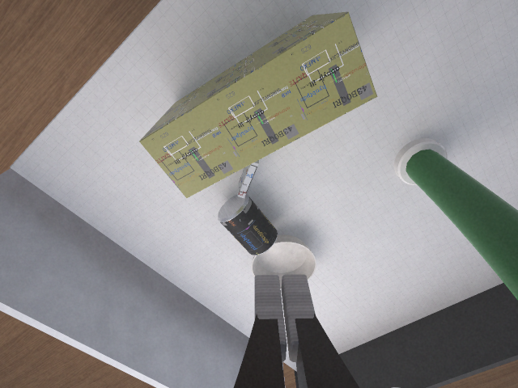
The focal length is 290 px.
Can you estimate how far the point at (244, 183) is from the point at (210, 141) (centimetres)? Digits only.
18
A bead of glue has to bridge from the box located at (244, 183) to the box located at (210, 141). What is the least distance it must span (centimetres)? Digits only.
5
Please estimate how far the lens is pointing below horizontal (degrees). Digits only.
59
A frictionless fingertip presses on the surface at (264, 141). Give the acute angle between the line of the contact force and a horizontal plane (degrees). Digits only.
90
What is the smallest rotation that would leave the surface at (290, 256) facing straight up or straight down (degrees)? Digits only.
0
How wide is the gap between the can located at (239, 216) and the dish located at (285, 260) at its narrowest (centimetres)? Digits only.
1
